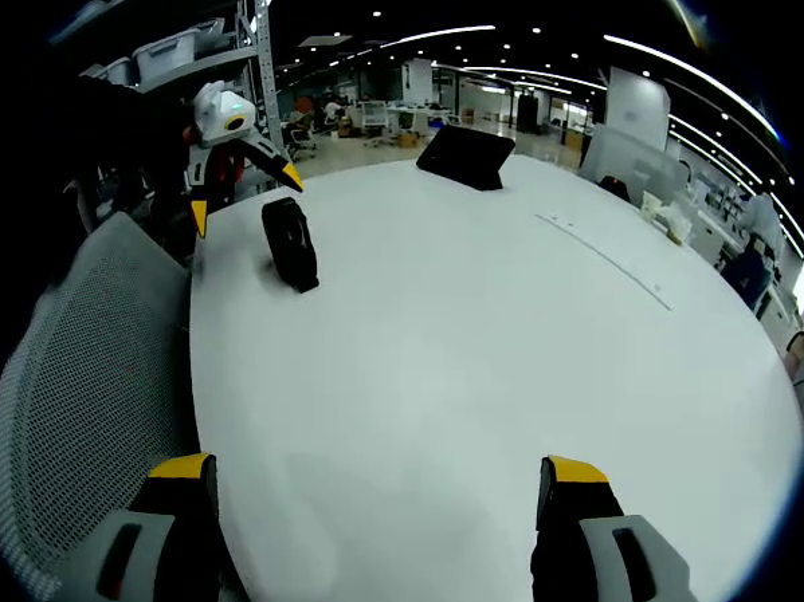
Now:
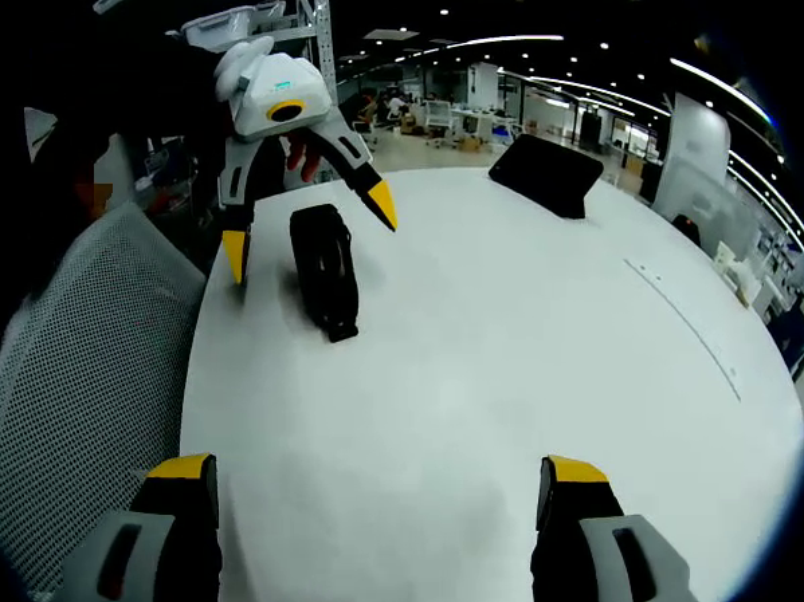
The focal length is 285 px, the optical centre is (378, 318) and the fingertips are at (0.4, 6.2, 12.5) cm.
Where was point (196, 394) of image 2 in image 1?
[199, 375]
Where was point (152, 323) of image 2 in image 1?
[150, 315]
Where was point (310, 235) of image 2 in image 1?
[279, 218]
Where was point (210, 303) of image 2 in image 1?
[198, 286]
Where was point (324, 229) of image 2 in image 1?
[288, 213]
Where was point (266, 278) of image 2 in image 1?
[242, 263]
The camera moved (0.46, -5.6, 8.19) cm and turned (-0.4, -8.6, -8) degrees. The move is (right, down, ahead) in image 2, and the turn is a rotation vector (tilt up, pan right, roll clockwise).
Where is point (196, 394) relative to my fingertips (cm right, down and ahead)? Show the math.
Match in image 1: (199, 375)
Lens distortion: too large to triangulate
Estimated depth ≈ 19.9 cm
Right of the camera ≈ -15.3 cm
Down from the camera ≈ 6.5 cm
Offset = (right, down, depth) - fingertips = (-15.3, 6.5, 19.9) - (0.4, 6.2, 12.5) = (-15.7, 0.3, 7.4) cm
Between the fingers? no
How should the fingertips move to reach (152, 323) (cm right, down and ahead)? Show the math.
Match in image 1: (150, 315)
Lens distortion: significant, but it mostly cancels in the depth
Corrected for the turn = (150, 315) rotated by (0.4, 8.6, 8) degrees = (215, 288)
Parallax in x = 215 - 152 = 63 px
Pixels from centre = 215 - 378 = -163 px
Depth = (focal length * move right - pixels from centre * move ahead) / parallax = (285 * 0.46 - (-163) * 8.19) / 63 = (131.1 - (-1334.97)) / 63 = 1466.07 / 63 = 23.3 cm
Right of the camera ≈ -24.0 cm
Down from the camera ≈ 0.6 cm
Offset = (right, down, depth) - fingertips = (-24.0, 0.6, 23.3) - (0.4, 6.2, 12.5) = (-24.4, -5.6, 10.8) cm
Between the fingers? no
